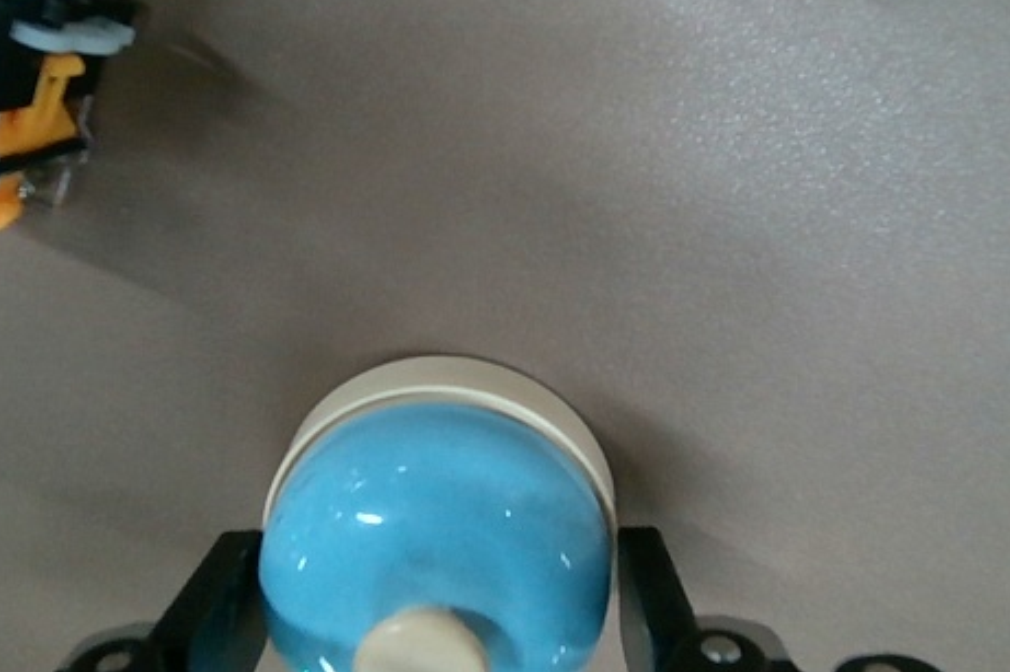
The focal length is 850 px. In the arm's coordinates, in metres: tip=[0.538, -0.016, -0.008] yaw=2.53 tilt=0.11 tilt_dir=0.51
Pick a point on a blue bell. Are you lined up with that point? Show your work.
Blue bell: pixel (437, 570)
Going straight down, the gripper lands at: (439, 563)
Offset right in the image ≈ 0.005 m
Offset up in the image ≈ 0.023 m
Image right, in the arm's axes = (cos(yaw), sin(yaw)) = (cos(2.53), sin(2.53)) = (-0.819, 0.574)
Image up, in the arm's axes = (-sin(yaw), cos(yaw)) = (-0.574, -0.819)
Move = offset right × image right + offset up × image up = 0.005 × (-0.819, 0.574) + 0.023 × (-0.574, -0.819) = (-0.017, -0.016) m
Goal = tip + move = (0.538, -0.016) + (-0.017, -0.016) = (0.521, -0.032) m
Distance to move = √((-0.017)² + (-0.016)²) = 0.023 m
Lined up (within 0.02 m)? 0.023 ≥ 0.02, so no
